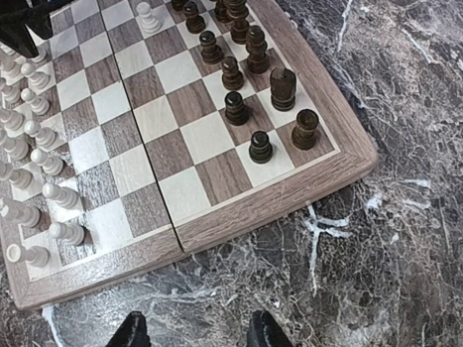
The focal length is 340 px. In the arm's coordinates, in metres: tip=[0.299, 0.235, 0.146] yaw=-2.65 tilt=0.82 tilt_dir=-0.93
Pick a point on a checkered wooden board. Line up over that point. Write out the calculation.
Checkered wooden board: pixel (161, 169)
Where the gripper would land: (231, 299)
Gap right in the picture ≈ -0.045 m
Gap up in the picture ≈ 0.088 m
Picture right, in the arm's axes = (cos(yaw), sin(yaw)) = (cos(-2.65), sin(-2.65)) = (-0.882, -0.472)
Picture up, in the arm's axes = (-sin(yaw), cos(yaw)) = (0.472, -0.882)
Move = gap right · picture right + gap up · picture up = -0.045 · (-0.882, -0.472) + 0.088 · (0.472, -0.882) = (0.081, -0.056) m
Goal = tip + move = (0.299, 0.235) + (0.081, -0.056) = (0.380, 0.179) m
Length of the move = √(0.081² + (-0.056)²) = 0.098 m
Lined up already (within 0.02 m)? 0.098 ≥ 0.02, so no
